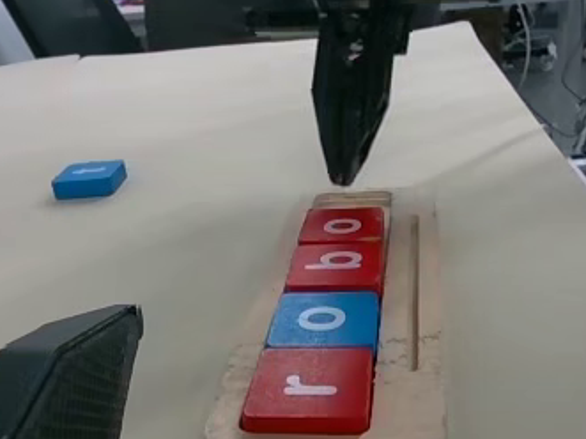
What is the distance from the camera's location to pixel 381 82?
292 mm

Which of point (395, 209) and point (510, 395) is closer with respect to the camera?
point (510, 395)

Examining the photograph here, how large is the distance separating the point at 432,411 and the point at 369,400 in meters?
0.016

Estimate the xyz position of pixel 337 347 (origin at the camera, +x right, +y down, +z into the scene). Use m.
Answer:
(0.012, 0.036, 0.191)

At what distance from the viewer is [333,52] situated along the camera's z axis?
0.283m

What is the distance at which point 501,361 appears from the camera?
0.626 feet

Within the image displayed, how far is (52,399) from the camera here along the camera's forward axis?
0.230 ft

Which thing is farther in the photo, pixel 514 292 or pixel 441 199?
pixel 441 199

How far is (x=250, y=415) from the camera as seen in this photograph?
0.552ft

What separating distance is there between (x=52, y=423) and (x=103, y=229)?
254 mm

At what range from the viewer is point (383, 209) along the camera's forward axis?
0.932 feet

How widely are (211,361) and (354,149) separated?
12.3cm

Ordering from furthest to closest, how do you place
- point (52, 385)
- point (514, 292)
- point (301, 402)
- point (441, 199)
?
point (441, 199) > point (514, 292) > point (301, 402) > point (52, 385)

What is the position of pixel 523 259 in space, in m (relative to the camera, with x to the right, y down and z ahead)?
(0.084, 0.015, 0.248)

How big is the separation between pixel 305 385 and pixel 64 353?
10.7 cm

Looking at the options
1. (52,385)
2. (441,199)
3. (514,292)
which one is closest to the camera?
(52,385)

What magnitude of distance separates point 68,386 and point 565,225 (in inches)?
9.37

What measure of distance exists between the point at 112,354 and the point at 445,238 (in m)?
0.197

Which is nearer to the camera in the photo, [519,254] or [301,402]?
[301,402]

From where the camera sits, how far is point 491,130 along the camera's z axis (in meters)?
0.396

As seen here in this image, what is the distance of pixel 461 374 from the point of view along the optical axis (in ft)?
0.616

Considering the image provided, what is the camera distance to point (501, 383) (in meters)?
0.182

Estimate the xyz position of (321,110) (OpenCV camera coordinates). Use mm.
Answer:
(12, -45, 294)
